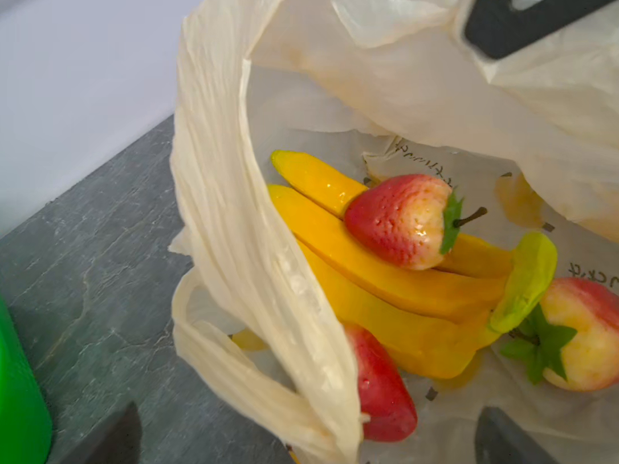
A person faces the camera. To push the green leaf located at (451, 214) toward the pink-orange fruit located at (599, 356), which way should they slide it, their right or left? left
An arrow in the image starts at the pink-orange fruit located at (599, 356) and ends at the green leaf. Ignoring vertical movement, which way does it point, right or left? left
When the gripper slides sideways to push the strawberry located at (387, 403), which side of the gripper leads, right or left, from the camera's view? right
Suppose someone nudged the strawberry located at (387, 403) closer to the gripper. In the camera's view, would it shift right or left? left
